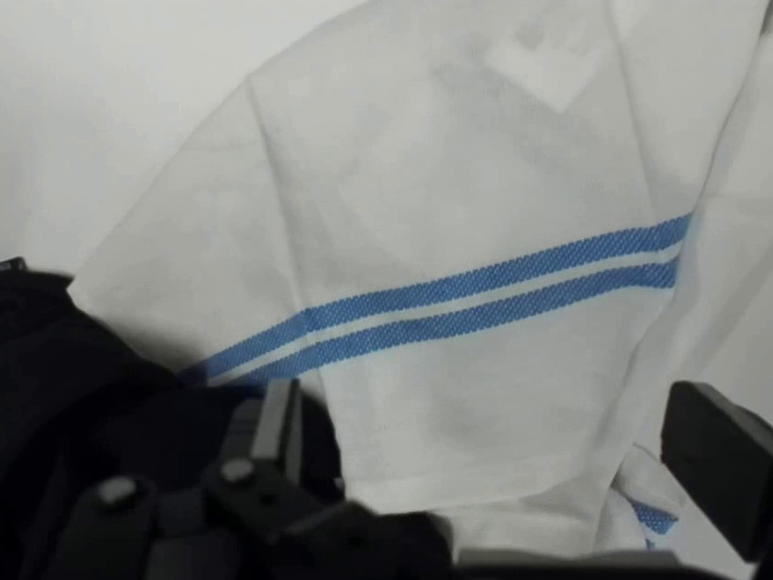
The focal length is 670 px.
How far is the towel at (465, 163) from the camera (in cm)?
26.7
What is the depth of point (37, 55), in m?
0.328
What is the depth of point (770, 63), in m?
0.218
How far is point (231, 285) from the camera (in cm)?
31.3
